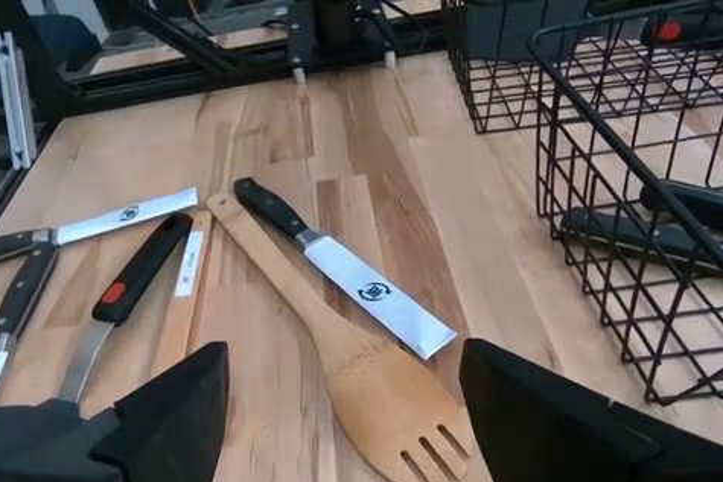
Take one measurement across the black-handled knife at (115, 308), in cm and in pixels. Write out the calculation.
Actual size ~ 16.9 cm
Edge pixels: (58, 395), (179, 212)
Size in the image = sqrt((179 - 58)**2 + (395 - 212)**2) = 219 px
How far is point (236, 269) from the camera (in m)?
0.38
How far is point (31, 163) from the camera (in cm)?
55.3
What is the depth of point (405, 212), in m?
0.39
